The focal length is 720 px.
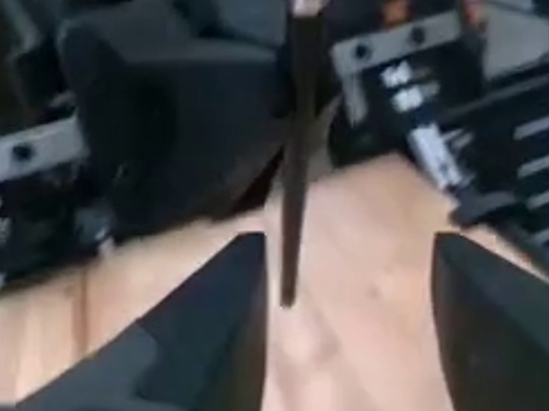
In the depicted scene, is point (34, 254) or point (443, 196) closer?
point (443, 196)

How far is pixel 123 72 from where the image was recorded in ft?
0.561

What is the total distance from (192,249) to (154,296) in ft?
0.240

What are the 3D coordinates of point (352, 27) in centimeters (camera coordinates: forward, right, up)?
(21.9, 2.4, 5.5)

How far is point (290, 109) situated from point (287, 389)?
36.9 centimetres

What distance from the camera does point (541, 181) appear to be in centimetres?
80.8

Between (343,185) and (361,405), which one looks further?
(343,185)

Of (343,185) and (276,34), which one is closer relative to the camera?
(276,34)

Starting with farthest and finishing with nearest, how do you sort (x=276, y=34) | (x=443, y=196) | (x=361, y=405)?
(x=443, y=196) > (x=361, y=405) > (x=276, y=34)

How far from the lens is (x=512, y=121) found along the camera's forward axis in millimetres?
779

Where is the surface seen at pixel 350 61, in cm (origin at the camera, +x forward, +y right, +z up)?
(21.8, 2.3, 4.5)

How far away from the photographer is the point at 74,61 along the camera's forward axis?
0.594 ft

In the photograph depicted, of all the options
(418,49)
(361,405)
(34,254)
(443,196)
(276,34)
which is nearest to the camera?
(276,34)

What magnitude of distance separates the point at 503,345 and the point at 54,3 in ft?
0.733

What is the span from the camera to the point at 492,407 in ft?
0.276

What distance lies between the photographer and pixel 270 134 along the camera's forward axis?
0.468 ft

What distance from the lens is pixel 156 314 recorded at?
80mm

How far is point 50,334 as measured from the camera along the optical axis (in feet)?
2.043

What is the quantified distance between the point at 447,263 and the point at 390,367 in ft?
1.285

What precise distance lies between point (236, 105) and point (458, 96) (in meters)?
0.124

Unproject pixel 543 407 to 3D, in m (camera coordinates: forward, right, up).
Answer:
(0.071, 0.026, -0.020)

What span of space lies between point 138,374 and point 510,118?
770 millimetres

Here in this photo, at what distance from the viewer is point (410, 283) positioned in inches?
21.70
